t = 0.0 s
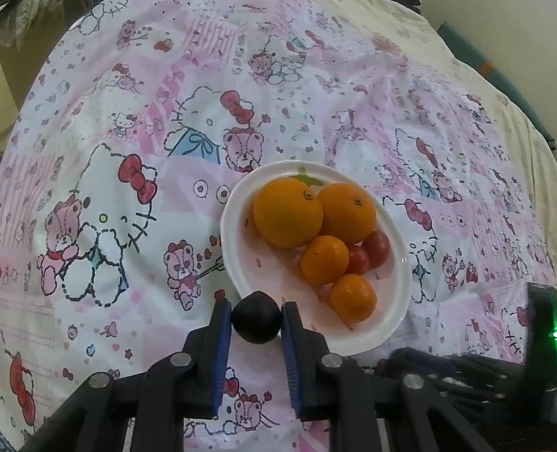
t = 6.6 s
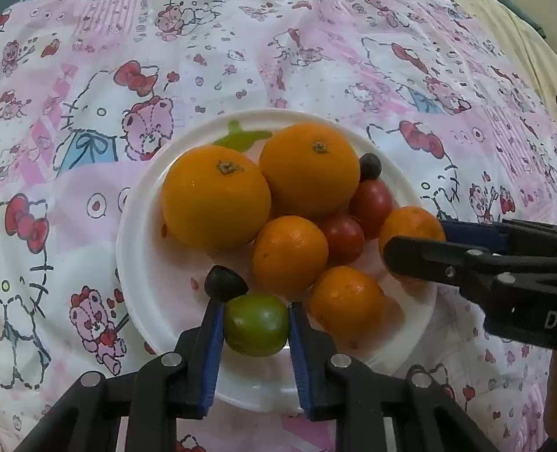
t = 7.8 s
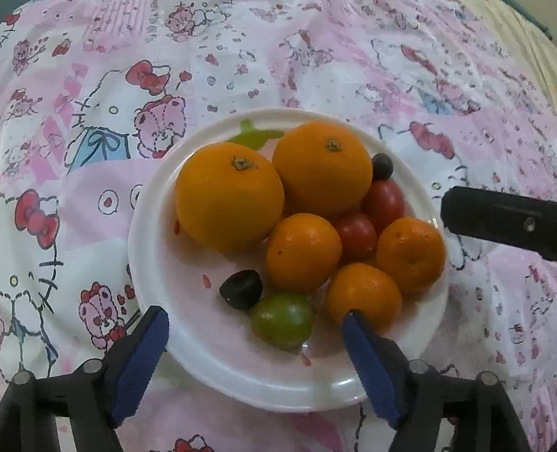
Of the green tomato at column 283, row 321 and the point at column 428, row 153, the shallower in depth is the green tomato at column 283, row 321.
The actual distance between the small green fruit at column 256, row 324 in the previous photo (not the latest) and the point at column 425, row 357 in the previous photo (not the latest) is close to 0.131 m.
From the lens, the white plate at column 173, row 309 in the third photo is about 0.126 m away.
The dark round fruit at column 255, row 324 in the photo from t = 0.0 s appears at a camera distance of 0.111 m.
